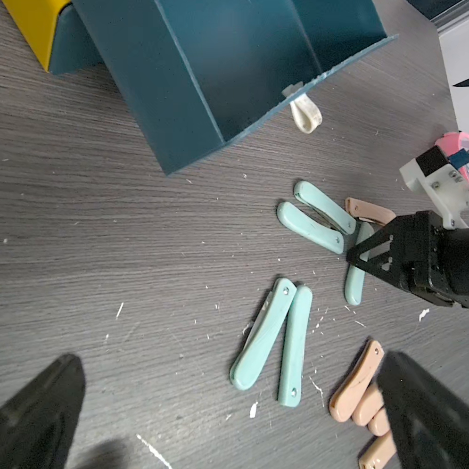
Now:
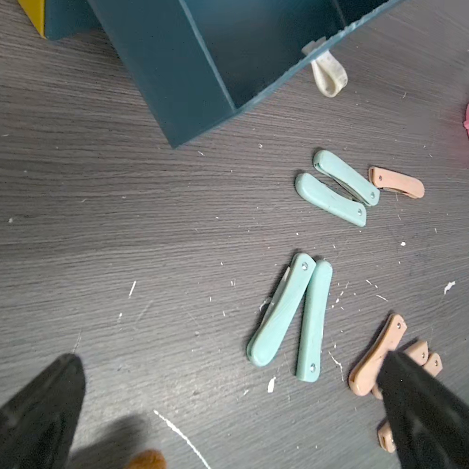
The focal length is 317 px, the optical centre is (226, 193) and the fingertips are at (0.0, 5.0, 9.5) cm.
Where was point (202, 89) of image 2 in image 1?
[194, 122]
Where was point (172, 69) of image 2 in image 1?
[169, 106]
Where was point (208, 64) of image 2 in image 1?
[200, 100]
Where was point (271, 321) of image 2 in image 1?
[253, 345]
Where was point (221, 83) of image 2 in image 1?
[211, 117]
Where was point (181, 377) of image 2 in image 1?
[165, 401]
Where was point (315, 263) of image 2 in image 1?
[296, 288]
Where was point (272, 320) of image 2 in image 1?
[254, 344]
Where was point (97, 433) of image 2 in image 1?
[79, 458]
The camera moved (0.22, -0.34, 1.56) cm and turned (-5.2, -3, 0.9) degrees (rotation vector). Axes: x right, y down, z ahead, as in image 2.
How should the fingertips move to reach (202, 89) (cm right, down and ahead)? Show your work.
In image 1: (194, 122)
Lens distortion: small
Without the rotation = (194, 122) rotated by (5.2, 3, -0.9) degrees = (209, 92)
Parallax in x = 209 - 202 = 7 px, too small to triangulate
Depth ≈ 11.4 cm
Right of the camera ≈ -0.9 cm
Down from the camera ≈ -3.5 cm
Offset = (right, down, depth) - fingertips = (-0.9, -3.5, 11.4) - (0.0, 5.0, 9.5) = (-0.9, -8.5, 1.9) cm
Would the fingertips close on that exact spot? no
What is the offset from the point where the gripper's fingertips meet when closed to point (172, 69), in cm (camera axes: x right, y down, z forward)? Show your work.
In image 1: (169, 106)
Lens distortion: small
Without the rotation = (169, 106) rotated by (5.2, 3, -0.9) degrees = (183, 76)
Parallax in x = 183 - 172 = 11 px
Pixels from centre = 183 - 226 = -43 px
Depth = (focal length × move right - pixels from centre × move ahead) / parallax = (317 × 0.22 - (-43) × 1.56) / 11 = (69.74 - (-67.08)) / 11 = 136.82 / 11 = 12.4 cm
Right of the camera ≈ -2.1 cm
Down from the camera ≈ -4.6 cm
Offset = (right, down, depth) - fingertips = (-2.1, -4.6, 12.4) - (0.0, 5.0, 9.5) = (-2.1, -9.6, 2.9) cm
Would the fingertips close on that exact spot? no
